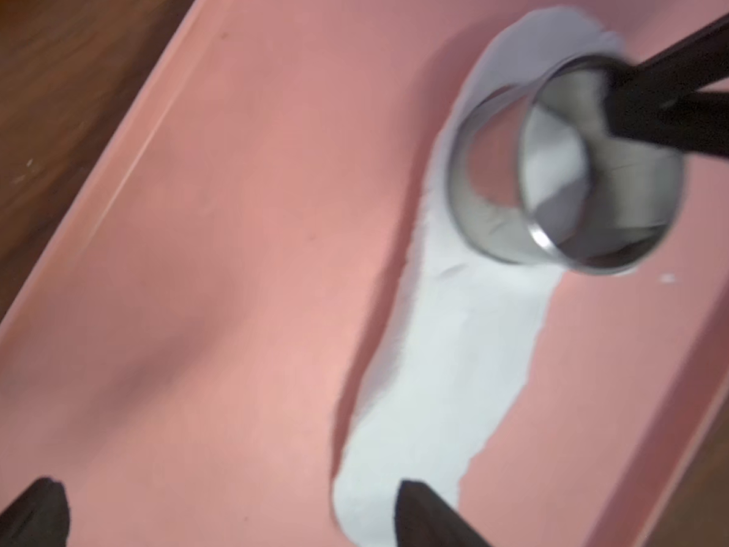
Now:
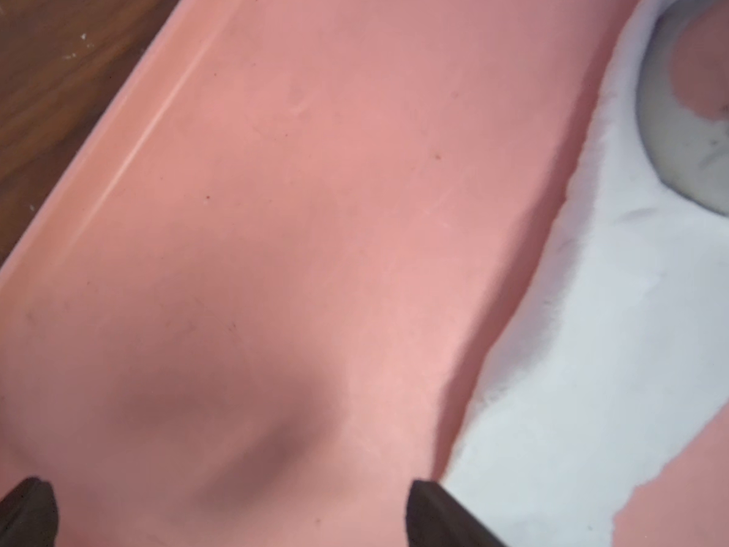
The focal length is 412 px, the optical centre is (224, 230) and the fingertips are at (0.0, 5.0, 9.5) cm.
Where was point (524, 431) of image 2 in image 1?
[388, 431]
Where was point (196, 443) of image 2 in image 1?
[147, 471]
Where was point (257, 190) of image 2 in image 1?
[180, 273]
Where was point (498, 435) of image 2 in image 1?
[371, 437]
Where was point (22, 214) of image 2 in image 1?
out of view
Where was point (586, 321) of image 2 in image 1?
[422, 349]
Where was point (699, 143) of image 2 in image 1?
[486, 219]
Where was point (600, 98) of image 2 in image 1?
[422, 192]
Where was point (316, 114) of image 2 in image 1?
[220, 213]
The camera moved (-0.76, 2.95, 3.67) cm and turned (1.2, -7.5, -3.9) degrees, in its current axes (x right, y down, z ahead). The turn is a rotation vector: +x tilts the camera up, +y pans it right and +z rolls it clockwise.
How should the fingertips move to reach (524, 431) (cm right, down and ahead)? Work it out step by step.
In image 1: (388, 431)
Lens distortion: small
With the camera's turn undone = (388, 431) rotated by (-1.2, 7.5, 3.9) degrees = (441, 468)
Shift in x = 441 - 524 = -83 px
Pixels from centre = 441 - 224 = 217 px
Depth = (focal length × move right - pixels from centre × move ahead) / shift = (412 × (-0.76) - 217 × 3.67) / (-83) = (-313.12 - 796.39) / (-83) = -1109.51 / (-83) = 13.4 cm
Right of the camera ≈ 9.8 cm
Down from the camera ≈ 6.1 cm
From the fingertips = (right, down, depth) - fingertips = (9.8, 6.1, 13.4) - (0.0, 5.0, 9.5) = (9.8, 1.1, 3.9) cm
Is that point where the fingertips would close? no
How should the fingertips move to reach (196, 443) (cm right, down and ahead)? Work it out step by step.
In image 1: (147, 471)
Lens distortion: small, but non-square pixels can throw off triangulation
Depth by eye ≈ 12.5 cm
Right of the camera ≈ -0.9 cm
Down from the camera ≈ 6.1 cm
From the fingertips = (right, down, depth) - fingertips = (-0.9, 6.1, 12.5) - (0.0, 5.0, 9.5) = (-0.9, 1.1, 3.0) cm
Is that point where the fingertips would close? no
